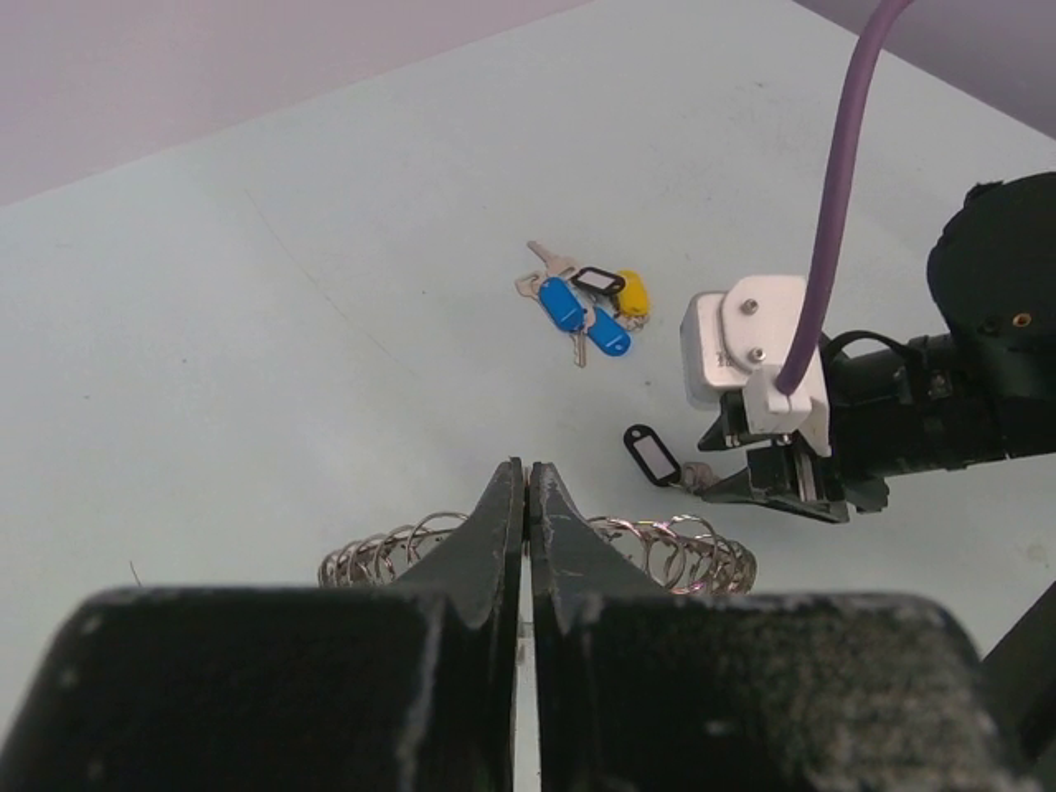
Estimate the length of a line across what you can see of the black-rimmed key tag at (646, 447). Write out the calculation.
Physical span ≈ 4.6 cm
Opposite edges: (632, 428), (672, 484)
Span in pixels = √((672 - 632)² + (484 - 428)²) = 69 px
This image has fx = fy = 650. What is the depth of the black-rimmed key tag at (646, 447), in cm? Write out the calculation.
Depth = focal length · physical span / span in pixels = 650 · 4.6 / 69 = 43.3 cm
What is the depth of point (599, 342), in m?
0.46
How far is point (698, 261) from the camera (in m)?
0.51
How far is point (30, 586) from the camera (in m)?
0.36
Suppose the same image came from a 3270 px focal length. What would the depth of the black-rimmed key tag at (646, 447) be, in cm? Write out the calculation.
Depth = focal length · physical span / span in pixels = 3270 · 4.6 / 69 = 218.0 cm
